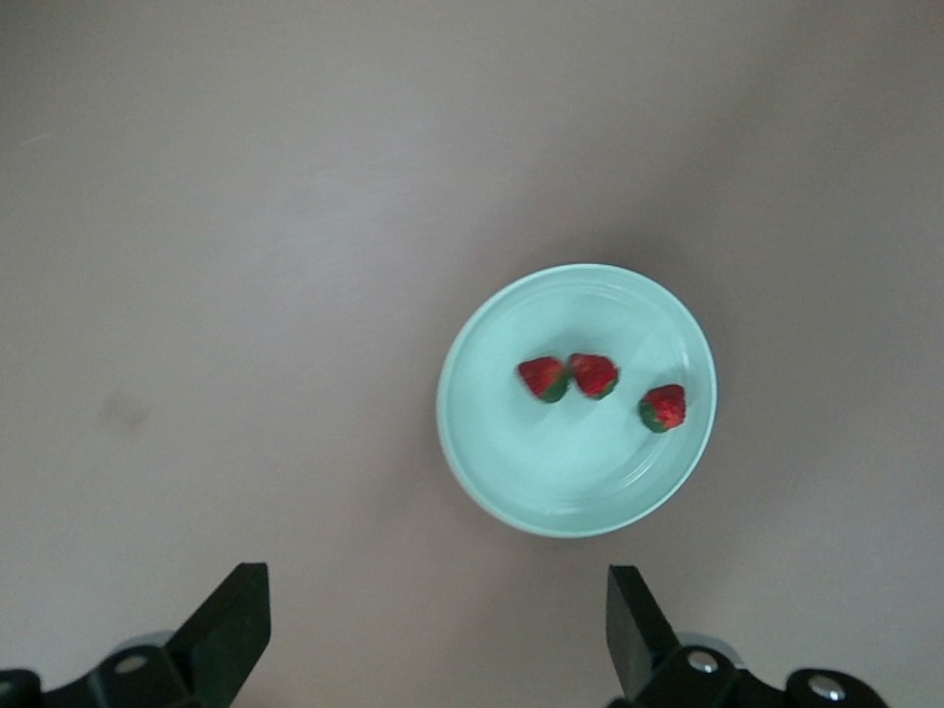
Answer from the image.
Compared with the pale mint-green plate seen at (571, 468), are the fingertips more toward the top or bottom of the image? Bottom.
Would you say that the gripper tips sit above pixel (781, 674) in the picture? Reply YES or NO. YES.
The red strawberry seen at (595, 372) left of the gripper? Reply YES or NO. NO.
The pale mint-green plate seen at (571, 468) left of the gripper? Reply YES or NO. NO.
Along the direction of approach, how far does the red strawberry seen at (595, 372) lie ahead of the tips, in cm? 23.9cm.
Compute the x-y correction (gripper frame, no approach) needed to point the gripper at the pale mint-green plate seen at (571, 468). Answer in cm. 8.2cm right, 4.3cm down.
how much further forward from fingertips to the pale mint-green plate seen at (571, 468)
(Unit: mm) 267mm.
